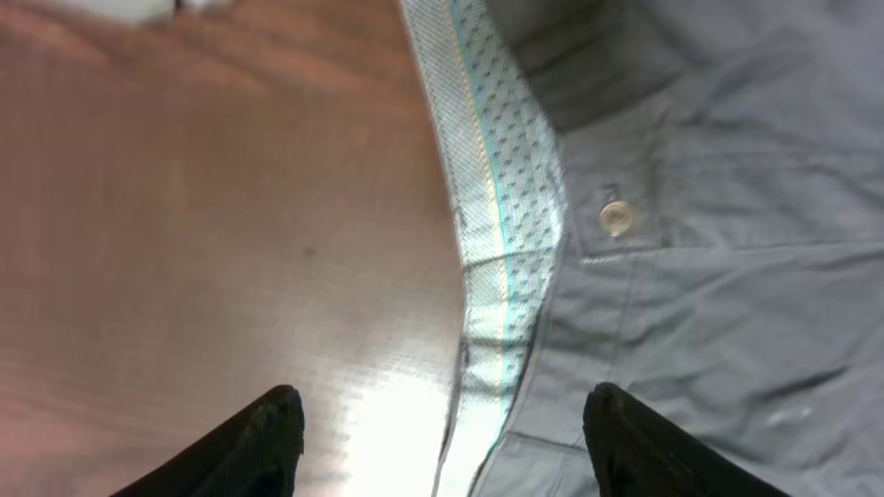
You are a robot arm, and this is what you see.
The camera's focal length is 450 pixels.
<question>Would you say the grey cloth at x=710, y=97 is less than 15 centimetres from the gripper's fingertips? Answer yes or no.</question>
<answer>No</answer>
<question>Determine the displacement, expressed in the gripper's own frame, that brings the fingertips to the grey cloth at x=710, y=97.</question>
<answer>Right by 12.4 centimetres; up by 4.5 centimetres; forward by 14.6 centimetres</answer>
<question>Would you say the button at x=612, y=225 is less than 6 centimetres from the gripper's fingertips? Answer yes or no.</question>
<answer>No</answer>
